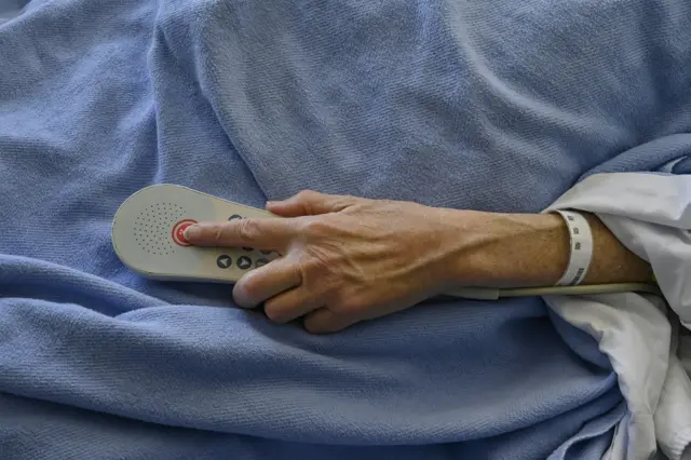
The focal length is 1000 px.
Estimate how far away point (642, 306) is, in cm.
72.2
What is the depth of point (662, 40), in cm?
73.3
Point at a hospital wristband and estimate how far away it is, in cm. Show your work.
Position in the image: (577, 248)
Endpoints: (576, 285), (578, 213)
Size in the image = √((578 − 576)² + (285 − 213)²) = 72 px
True size ≈ 5.2 cm
Distance from the camera = focal length × true size / size in the image = 1000 × 5.2 / 72 = 72.2 cm
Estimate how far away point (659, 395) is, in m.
0.701
